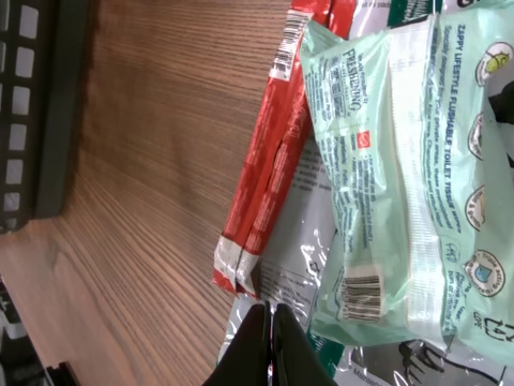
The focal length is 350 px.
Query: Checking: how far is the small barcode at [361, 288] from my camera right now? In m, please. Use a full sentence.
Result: From the lens, the small barcode at [361, 288] is about 0.12m away.
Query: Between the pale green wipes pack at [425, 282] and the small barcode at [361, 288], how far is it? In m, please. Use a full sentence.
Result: The pale green wipes pack at [425, 282] lies at a distance from the small barcode at [361, 288] of about 0.02m.
